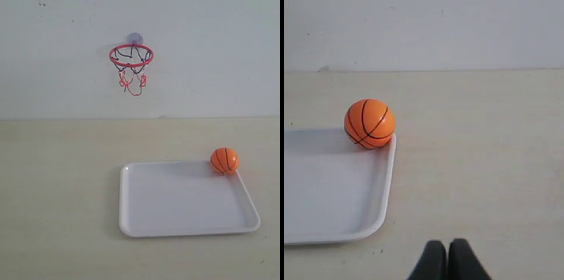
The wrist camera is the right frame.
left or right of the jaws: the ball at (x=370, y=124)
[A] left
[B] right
A

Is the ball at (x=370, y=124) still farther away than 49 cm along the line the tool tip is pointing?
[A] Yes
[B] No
B

